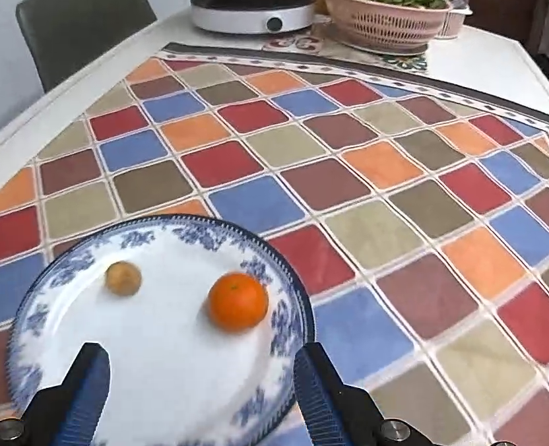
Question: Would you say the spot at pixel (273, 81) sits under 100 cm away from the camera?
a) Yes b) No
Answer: a

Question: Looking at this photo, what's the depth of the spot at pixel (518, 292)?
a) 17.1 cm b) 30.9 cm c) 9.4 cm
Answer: b

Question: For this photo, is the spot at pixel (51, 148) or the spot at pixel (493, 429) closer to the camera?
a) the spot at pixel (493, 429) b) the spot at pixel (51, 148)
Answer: a

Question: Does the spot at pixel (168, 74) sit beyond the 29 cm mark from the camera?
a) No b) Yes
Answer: b

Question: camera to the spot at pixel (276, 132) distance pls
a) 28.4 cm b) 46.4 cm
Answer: b

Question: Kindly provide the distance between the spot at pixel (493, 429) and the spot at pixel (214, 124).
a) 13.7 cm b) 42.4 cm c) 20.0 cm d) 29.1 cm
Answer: b

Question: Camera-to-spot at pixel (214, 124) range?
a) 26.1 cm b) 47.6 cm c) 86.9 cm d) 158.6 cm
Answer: b

